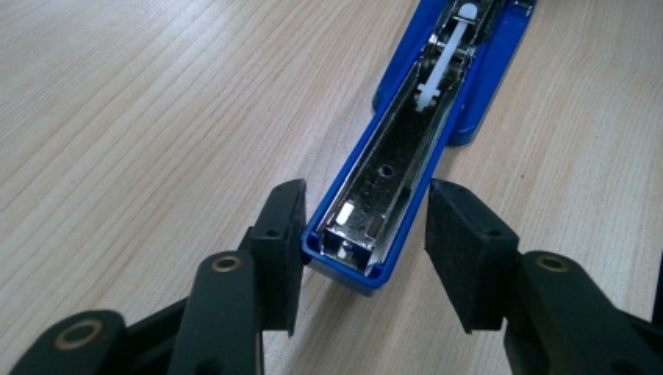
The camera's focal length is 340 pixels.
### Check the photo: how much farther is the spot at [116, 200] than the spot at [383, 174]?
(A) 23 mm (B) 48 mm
(B) 48 mm

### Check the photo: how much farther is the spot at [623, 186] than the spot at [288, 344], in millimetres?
23 mm

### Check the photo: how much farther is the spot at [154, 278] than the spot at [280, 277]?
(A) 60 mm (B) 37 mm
(A) 60 mm

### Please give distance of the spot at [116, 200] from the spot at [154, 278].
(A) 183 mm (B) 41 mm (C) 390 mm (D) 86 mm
(B) 41 mm

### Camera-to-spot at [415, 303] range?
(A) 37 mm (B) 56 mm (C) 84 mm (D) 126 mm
(D) 126 mm

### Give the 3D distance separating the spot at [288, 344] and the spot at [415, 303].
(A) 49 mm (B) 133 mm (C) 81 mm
(A) 49 mm

